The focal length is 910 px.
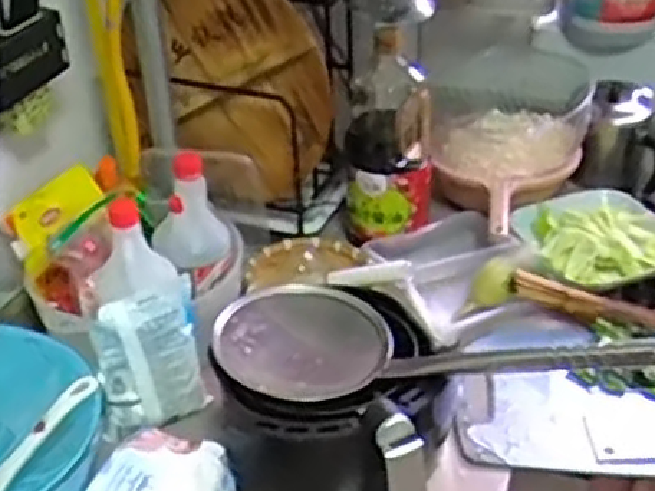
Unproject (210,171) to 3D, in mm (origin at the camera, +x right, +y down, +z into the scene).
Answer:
(-141, -89, 1094)

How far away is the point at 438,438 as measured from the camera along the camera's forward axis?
35.74 inches

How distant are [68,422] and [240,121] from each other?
1.462 feet

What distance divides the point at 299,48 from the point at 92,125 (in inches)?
10.65

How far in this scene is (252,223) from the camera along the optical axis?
1164mm

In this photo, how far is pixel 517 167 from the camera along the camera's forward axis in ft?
3.959

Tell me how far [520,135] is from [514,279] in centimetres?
27.4

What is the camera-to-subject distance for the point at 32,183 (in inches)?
42.09

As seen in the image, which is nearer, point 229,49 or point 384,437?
point 384,437

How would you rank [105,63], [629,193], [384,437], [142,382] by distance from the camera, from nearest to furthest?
[384,437]
[142,382]
[105,63]
[629,193]

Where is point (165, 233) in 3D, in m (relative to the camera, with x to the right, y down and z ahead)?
(-0.175, -0.013, 0.987)

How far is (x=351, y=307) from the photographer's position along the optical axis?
93.5 centimetres

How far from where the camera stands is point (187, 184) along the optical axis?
3.160ft

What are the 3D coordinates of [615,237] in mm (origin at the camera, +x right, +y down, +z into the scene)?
(359, -10, 1127)

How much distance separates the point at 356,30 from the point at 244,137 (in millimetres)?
202

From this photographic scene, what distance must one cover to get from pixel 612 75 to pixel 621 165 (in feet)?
0.643

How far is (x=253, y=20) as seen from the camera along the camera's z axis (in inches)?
42.17

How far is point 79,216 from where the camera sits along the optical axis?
3.415 ft

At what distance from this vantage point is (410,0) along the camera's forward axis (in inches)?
43.80

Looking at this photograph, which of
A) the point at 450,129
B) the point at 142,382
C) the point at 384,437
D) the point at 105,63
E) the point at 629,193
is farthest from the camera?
the point at 629,193

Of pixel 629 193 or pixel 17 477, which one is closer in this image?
pixel 17 477

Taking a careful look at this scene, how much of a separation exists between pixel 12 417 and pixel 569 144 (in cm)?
80.0

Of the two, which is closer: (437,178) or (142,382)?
(142,382)
